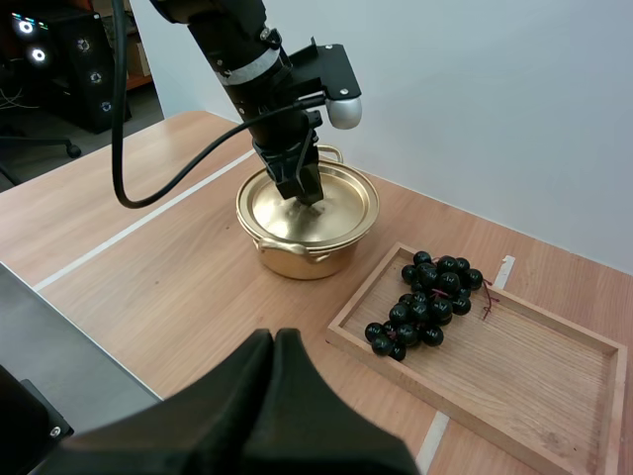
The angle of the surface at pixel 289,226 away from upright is 80 deg.
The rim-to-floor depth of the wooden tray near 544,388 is 1.6 centimeters.
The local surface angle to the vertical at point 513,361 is 89 deg.
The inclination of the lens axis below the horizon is 43 deg.
